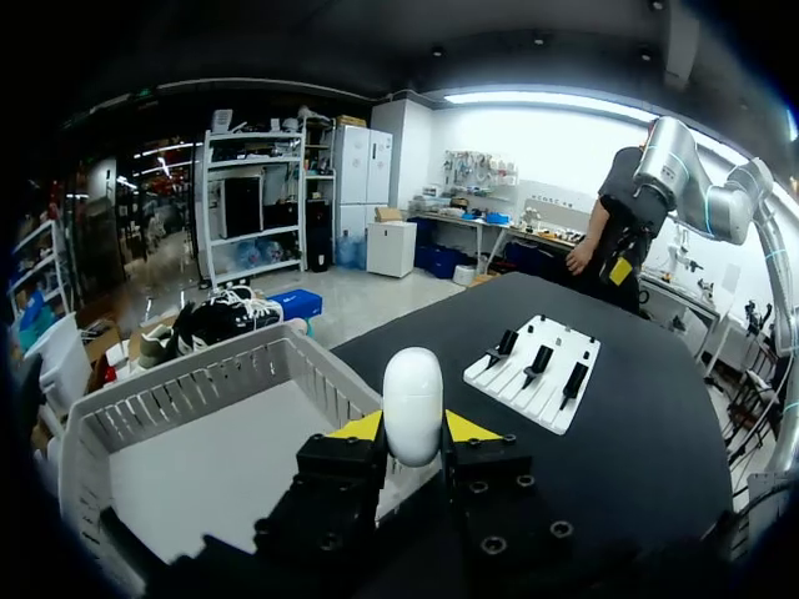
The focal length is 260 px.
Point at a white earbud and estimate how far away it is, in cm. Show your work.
Location: (412, 379)
Edge pixels: (383, 406), (442, 406)
Apparent size = 442 − 383 = 59 px
Physical size ≈ 2.4 cm
Distance = focal length × physical size / apparent size = 260 × 2.4 / 59 = 10.6 cm
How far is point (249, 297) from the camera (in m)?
0.606
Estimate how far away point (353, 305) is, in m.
2.282
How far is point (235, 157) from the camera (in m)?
1.918
